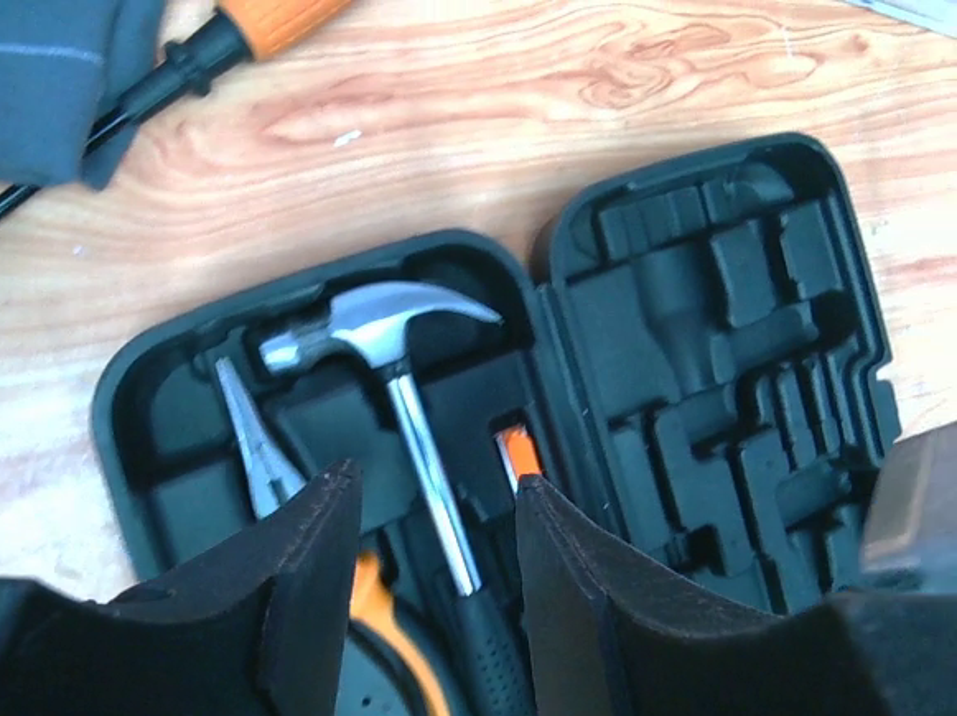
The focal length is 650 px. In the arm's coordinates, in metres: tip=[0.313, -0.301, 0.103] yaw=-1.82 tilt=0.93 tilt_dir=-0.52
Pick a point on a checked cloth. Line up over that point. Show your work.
Checked cloth: at (2, 84)
Going straight down, the gripper lands at: (374, 459)
Gap right in the picture ≈ -0.105 m
Gap up in the picture ≈ 0.100 m
Picture right, in the arm's axes = (cos(yaw), sin(yaw)) = (cos(-1.82), sin(-1.82)) = (-0.247, -0.969)
Picture up, in the arm's axes = (-sin(yaw), cos(yaw)) = (0.969, -0.247)
Move = gap right × picture right + gap up × picture up = -0.105 × (-0.247, -0.969) + 0.100 × (0.969, -0.247) = (0.123, 0.077) m
Goal = tip + move = (0.313, -0.301) + (0.123, 0.077) = (0.436, -0.224) m
Distance to move = √(0.123² + 0.077²) = 0.145 m
Lined up before moving (within 0.02 m)? 0.145 ≥ 0.02, so no
